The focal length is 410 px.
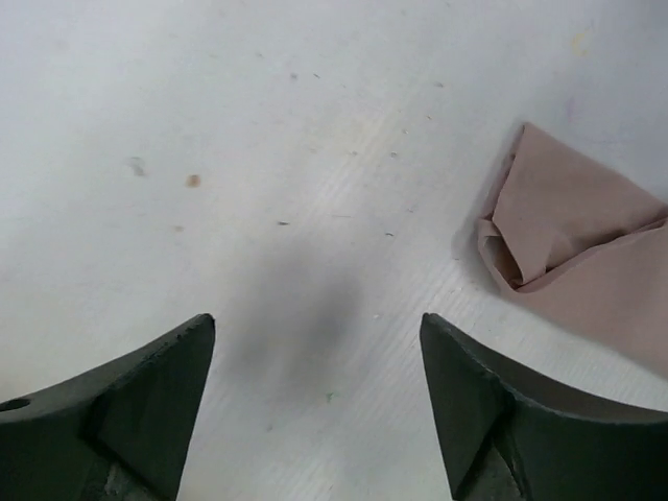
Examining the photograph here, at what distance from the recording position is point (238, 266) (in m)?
0.191

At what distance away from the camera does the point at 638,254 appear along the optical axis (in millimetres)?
210

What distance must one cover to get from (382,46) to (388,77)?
1.6 cm

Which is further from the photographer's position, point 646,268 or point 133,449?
point 646,268

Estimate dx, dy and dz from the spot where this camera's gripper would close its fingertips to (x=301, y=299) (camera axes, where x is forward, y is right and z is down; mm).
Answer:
(46, -11, -3)

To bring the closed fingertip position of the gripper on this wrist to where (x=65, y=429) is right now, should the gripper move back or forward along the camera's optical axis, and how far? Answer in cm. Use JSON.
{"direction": "back", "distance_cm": 8.2}

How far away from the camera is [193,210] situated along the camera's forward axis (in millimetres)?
189

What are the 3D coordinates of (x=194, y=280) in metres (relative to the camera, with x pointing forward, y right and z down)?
(0.189, -0.068, 0.012)

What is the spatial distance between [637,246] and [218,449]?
23.4 centimetres

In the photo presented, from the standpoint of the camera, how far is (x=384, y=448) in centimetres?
19.9

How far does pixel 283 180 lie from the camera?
19.3 centimetres

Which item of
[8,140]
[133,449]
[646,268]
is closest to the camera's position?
[133,449]

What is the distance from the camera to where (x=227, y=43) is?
0.190 m

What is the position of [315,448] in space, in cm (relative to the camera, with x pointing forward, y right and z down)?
(19.5, -1.2, 9.4)

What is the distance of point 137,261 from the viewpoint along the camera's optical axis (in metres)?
0.187

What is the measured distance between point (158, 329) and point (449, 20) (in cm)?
20.5

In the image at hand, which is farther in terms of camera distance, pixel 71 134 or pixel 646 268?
pixel 646 268

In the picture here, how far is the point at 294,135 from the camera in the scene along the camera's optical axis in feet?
0.633

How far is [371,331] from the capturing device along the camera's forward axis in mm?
197

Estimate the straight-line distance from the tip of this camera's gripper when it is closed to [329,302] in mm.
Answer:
47

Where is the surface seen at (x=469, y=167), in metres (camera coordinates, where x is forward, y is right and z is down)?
(0.201, 0.064, -0.043)

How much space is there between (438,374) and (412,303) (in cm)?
7.4

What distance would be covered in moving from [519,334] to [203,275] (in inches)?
6.23

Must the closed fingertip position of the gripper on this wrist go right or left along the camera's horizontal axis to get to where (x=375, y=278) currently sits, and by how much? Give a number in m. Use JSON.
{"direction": "right", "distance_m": 0.025}

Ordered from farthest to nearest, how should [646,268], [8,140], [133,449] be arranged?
1. [646,268]
2. [8,140]
3. [133,449]

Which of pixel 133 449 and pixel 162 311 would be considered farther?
pixel 162 311

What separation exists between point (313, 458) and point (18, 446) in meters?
0.160
